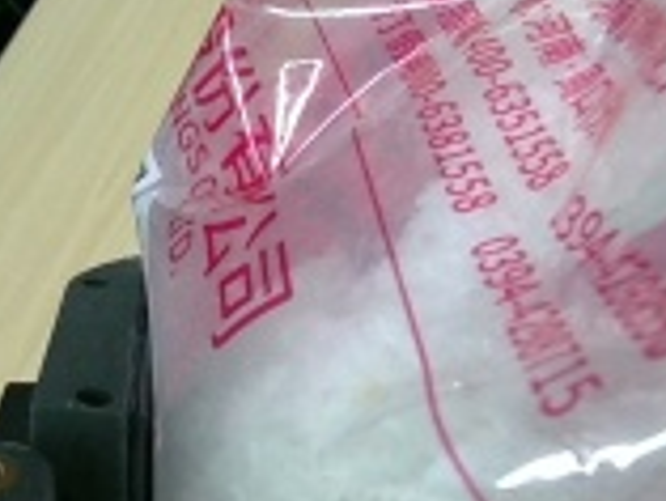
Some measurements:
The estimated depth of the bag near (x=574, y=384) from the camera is 7 centimetres.
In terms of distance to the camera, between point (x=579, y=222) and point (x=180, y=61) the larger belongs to point (x=180, y=61).
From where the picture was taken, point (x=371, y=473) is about 7 centimetres away.
